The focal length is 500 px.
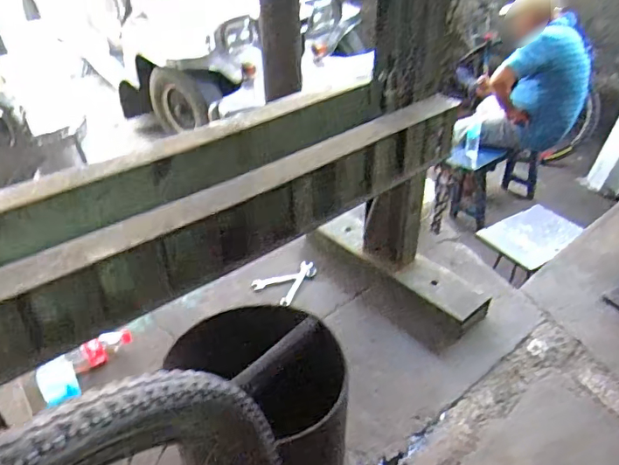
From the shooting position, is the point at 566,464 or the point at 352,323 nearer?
the point at 566,464

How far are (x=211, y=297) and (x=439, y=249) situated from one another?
2.296 feet

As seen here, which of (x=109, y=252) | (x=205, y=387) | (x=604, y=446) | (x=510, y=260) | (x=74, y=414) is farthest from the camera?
(x=510, y=260)

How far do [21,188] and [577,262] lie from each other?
135.5 cm

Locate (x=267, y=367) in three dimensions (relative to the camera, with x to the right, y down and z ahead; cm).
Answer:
(-6.8, 21.7, 80.9)

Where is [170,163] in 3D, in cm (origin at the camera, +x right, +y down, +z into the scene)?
(-25.2, -12.5, 91.3)

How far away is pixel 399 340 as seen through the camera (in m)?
1.197

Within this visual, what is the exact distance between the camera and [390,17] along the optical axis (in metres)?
1.056

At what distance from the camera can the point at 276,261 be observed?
4.749ft

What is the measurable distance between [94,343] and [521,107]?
93.54 inches

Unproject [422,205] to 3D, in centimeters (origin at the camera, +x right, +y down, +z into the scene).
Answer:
(28.1, -6.6, 124.8)

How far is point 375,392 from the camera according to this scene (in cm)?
109.0

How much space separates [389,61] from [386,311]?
60.1 cm

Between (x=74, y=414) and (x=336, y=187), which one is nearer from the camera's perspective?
(x=74, y=414)

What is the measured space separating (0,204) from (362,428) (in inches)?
30.36

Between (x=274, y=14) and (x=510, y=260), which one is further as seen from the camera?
(x=510, y=260)

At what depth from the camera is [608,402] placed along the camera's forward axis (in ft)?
3.493

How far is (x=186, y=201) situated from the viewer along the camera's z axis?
762 mm

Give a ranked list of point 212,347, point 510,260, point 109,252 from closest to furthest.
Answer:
point 109,252
point 212,347
point 510,260

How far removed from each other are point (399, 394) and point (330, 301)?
0.325 meters

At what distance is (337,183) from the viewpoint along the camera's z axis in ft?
3.018

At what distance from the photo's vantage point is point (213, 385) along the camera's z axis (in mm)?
516

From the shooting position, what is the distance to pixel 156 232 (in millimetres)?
710
